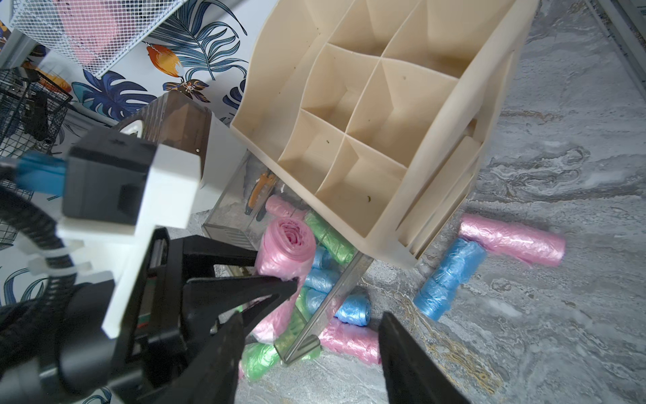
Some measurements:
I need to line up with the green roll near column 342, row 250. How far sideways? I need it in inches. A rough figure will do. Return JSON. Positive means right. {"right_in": 2}
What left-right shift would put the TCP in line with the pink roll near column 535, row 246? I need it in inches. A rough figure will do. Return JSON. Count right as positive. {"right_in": 11}
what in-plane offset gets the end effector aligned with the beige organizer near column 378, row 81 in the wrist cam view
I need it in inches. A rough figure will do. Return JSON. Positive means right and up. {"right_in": 2, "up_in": 3}
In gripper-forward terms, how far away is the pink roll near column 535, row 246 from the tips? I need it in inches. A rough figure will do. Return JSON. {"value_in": 6}
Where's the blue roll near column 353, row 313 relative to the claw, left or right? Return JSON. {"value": "right"}
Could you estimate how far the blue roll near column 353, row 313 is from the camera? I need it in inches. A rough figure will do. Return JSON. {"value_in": 14}
